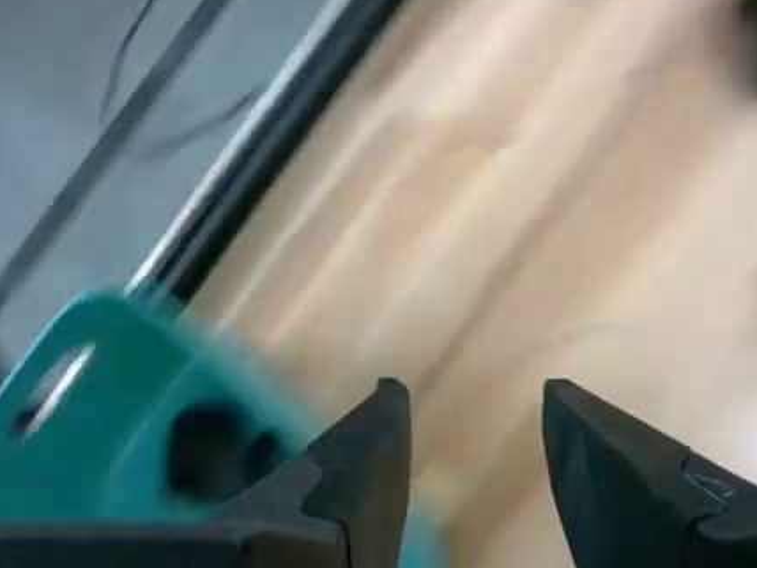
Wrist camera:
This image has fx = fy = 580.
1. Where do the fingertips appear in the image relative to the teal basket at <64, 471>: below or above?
The fingertips appear above the teal basket at <64, 471> in the image.
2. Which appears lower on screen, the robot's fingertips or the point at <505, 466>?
The point at <505, 466> is lower in the photo.
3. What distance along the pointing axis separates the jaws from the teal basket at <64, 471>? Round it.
0.14 meters more.
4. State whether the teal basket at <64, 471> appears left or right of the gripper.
Pretty sure it's left.
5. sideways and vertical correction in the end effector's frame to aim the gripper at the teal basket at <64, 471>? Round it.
Shift 0.19 meters left and 0.12 meters down.
